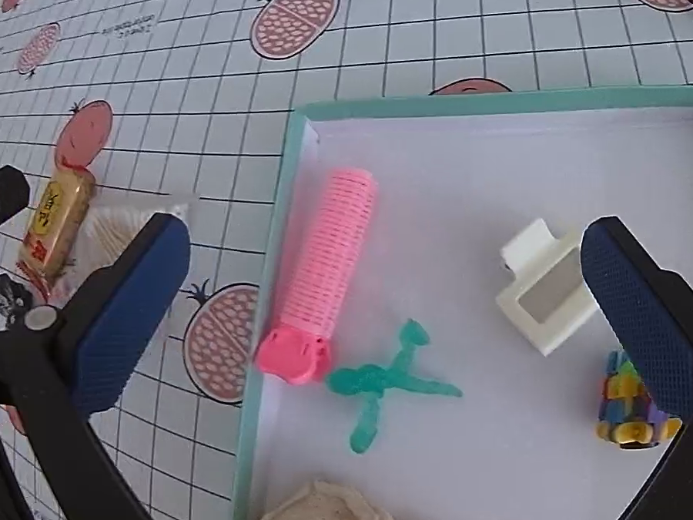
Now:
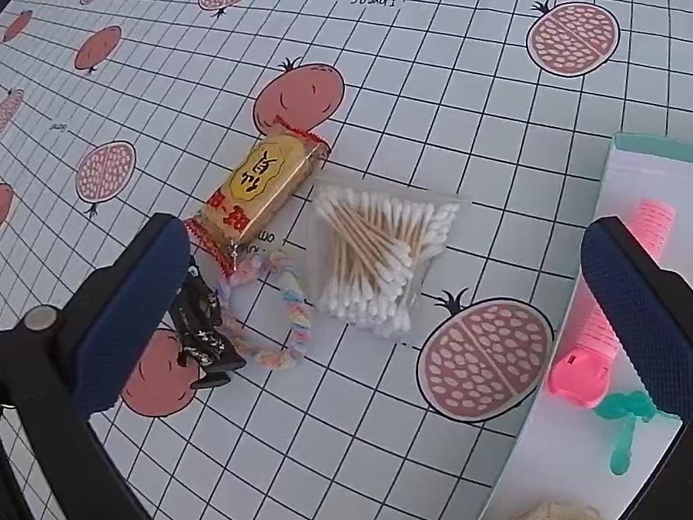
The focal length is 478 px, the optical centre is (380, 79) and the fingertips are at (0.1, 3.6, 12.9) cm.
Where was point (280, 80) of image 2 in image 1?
[70, 123]
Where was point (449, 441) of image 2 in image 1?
[222, 422]
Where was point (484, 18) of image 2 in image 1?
[217, 21]
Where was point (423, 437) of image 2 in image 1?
[202, 420]
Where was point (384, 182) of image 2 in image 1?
[140, 195]
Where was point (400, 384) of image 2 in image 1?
[175, 374]
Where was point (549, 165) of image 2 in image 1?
[267, 149]
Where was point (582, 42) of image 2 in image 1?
[301, 20]
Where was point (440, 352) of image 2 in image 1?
[197, 340]
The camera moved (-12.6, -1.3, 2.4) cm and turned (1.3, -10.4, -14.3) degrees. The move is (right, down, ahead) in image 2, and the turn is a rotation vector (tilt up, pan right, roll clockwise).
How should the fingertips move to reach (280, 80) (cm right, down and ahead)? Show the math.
In image 1: (70, 123)
Lens distortion: too large to triangulate
Estimated depth: about 36.7 cm
Right of the camera = (x - centre x) * depth / focal length = (280 - 380) * 36.7 / 478 = -7.7 cm
Down from the camera = (y - centre y) * depth / focal length = (80 - 79) * 36.7 / 478 = 0.1 cm
From the fingertips = (right, down, depth) - fingertips = (-7.7, 0.1, 36.7) - (0.1, 3.6, 12.9) = (-7.8, -3.5, 23.8) cm
Between the fingers? no
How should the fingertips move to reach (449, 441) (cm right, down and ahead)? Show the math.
In image 1: (222, 422)
Lens distortion: too large to triangulate
Estimated depth: about 18.1 cm
Right of the camera: about 3.3 cm
Down from the camera: about 17.6 cm
From the fingertips = (right, down, depth) - fingertips = (3.3, 17.6, 18.1) - (0.1, 3.6, 12.9) = (3.2, 14.0, 5.2) cm
Between the fingers? no
